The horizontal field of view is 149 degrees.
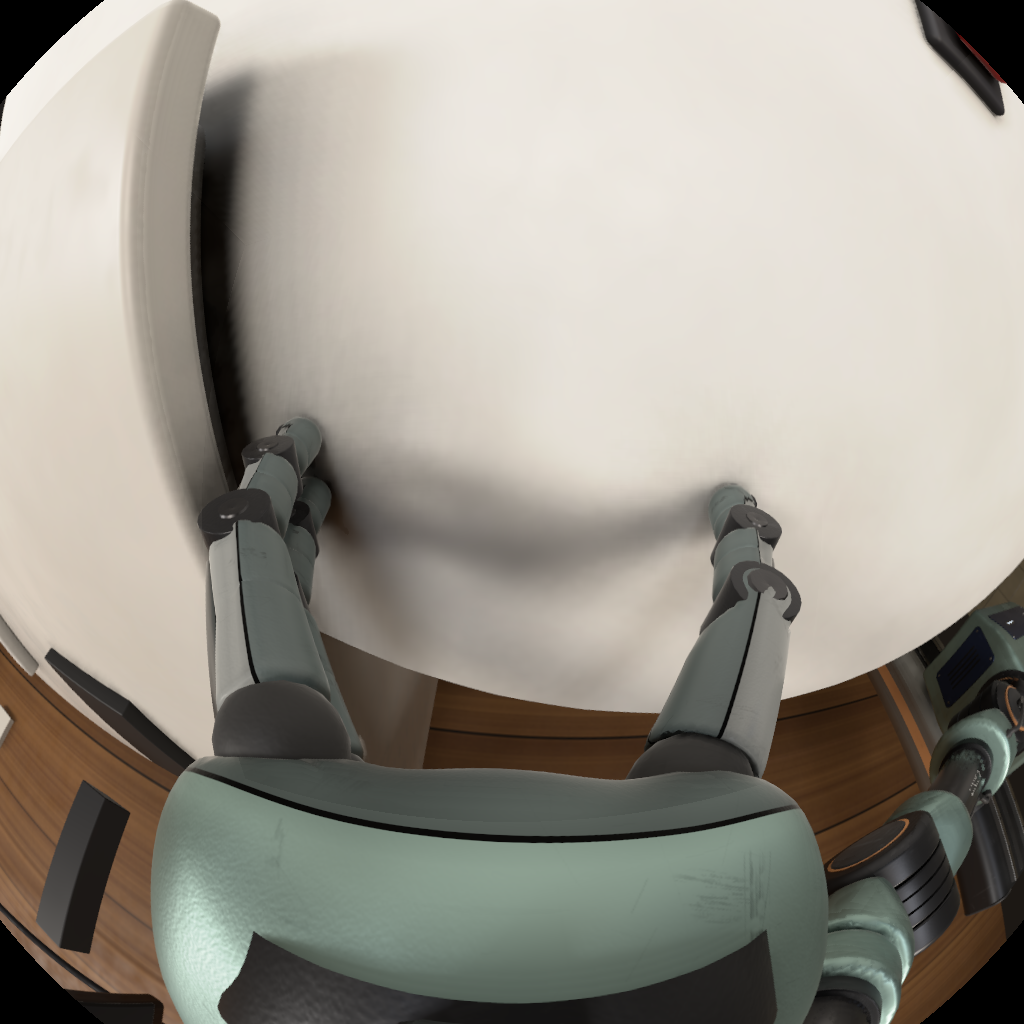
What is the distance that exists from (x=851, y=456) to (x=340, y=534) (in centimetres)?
21.0

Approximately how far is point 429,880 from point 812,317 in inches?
6.13

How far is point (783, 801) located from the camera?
0.03 meters

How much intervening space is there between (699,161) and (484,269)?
0.236 ft

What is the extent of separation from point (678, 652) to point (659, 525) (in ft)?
0.28

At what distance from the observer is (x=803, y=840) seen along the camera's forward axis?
0.97 inches

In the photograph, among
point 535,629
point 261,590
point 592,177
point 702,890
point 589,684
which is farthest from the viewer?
point 589,684

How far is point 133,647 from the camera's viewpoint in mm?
134

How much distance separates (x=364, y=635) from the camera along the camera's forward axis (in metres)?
0.18

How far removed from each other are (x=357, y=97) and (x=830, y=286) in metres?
0.16

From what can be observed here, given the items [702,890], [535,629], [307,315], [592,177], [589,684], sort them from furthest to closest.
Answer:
[589,684] → [535,629] → [307,315] → [592,177] → [702,890]

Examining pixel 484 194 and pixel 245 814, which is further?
pixel 484 194

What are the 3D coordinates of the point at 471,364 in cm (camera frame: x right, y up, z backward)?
(-1.2, 4.3, -11.0)

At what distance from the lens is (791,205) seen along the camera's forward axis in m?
0.07

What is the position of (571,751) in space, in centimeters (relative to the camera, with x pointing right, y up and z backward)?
(13.6, -54.6, -78.0)

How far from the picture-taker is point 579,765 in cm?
75.0

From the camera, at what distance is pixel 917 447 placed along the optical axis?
0.11 meters

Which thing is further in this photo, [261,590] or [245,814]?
[261,590]

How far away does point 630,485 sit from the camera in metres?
0.13

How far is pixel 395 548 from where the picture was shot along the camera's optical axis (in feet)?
0.49

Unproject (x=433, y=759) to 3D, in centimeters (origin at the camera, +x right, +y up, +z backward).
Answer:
(-17.3, -54.5, -73.9)

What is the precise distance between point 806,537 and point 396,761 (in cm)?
48.8

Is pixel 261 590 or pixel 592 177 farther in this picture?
pixel 592 177
